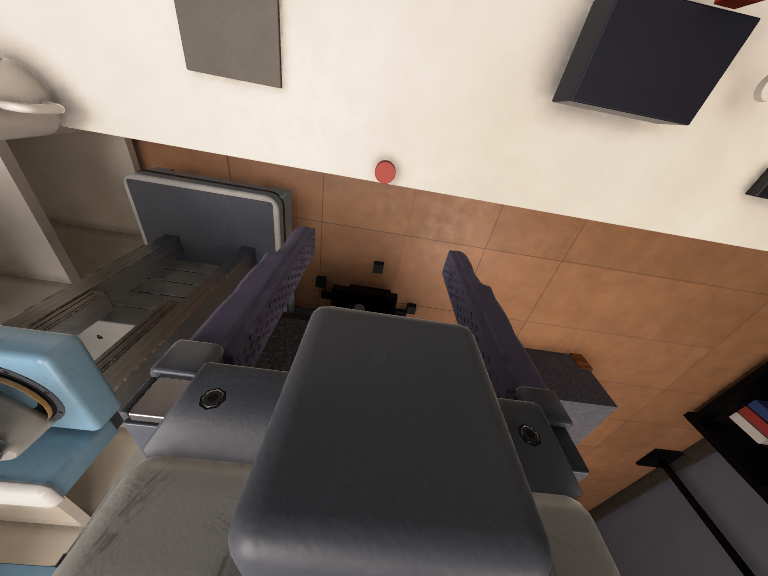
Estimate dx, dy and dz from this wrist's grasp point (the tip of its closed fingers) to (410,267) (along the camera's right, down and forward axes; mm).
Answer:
(138, -83, 1225)

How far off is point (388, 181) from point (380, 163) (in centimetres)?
3.0

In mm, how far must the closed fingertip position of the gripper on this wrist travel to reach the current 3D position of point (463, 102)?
358

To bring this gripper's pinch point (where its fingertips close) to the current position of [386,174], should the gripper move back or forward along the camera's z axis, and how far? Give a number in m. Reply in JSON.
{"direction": "forward", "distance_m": 0.270}

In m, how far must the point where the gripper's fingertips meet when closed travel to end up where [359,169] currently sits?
0.334

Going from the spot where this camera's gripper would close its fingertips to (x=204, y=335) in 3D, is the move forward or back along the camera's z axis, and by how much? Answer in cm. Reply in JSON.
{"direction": "back", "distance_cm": 8.7}

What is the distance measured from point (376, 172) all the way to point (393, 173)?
0.028m

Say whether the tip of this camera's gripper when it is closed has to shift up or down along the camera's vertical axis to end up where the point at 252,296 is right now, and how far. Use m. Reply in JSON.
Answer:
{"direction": "down", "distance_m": 0.026}

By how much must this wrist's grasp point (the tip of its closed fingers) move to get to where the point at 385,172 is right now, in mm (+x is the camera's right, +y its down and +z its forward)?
(4, -164, 269)

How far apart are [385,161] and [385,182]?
31 mm

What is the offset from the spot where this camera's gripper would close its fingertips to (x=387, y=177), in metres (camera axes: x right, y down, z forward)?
(0.007, -0.157, 0.273)

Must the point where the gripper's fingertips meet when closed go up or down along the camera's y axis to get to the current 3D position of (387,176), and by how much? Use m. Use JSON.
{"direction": "up", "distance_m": 0.159}

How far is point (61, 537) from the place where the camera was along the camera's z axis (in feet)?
3.548

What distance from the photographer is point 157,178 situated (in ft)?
3.181

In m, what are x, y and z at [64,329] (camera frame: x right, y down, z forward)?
(-0.798, 0.104, 0.675)

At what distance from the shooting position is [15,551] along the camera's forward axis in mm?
1033

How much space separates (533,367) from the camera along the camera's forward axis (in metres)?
0.091

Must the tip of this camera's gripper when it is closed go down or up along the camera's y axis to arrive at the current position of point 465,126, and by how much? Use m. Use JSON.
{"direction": "up", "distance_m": 0.224}

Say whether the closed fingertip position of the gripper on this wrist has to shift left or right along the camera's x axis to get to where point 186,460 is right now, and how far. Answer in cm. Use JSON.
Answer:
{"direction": "left", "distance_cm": 3.2}

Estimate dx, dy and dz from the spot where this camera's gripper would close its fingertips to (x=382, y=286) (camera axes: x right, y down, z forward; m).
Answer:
(-0.006, 0.015, 1.293)
